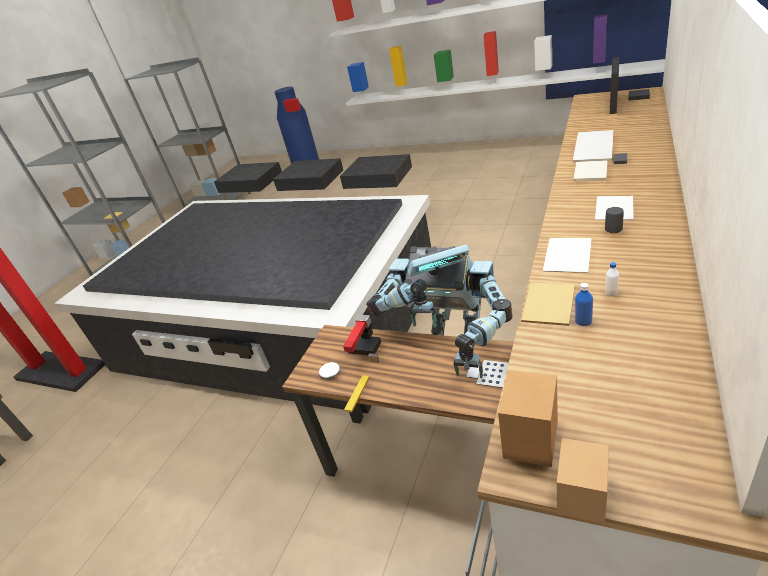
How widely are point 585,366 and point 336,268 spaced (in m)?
1.89

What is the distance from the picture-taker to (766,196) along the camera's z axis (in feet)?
5.02

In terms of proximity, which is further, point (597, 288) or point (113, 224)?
point (113, 224)

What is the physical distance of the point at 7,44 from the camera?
5.75 meters

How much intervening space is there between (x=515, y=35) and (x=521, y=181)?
2026 millimetres

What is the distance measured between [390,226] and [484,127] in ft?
13.33

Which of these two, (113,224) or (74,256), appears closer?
(113,224)

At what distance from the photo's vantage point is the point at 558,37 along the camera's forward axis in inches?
247.02

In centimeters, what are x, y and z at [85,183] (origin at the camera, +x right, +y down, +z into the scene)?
(-357.1, -125.0, 606.3)

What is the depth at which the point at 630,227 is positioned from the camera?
10.087ft

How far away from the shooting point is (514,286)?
4453 millimetres

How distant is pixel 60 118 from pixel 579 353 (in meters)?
5.04

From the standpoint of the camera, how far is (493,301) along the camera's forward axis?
2619 mm

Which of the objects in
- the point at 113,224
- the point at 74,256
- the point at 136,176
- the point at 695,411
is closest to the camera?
the point at 695,411

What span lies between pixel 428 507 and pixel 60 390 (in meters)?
3.56

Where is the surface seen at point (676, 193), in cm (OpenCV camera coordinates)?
(190.0, -61.4, 329.2)

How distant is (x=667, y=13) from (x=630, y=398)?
559.7 cm

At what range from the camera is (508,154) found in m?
6.90

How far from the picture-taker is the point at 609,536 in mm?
1767

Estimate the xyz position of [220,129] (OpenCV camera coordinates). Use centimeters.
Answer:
(-229.2, -222.1, 710.3)

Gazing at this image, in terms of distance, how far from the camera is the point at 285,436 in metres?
3.56

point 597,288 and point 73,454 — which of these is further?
point 73,454

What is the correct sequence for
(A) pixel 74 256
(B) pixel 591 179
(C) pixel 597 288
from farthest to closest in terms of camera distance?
(A) pixel 74 256, (B) pixel 591 179, (C) pixel 597 288
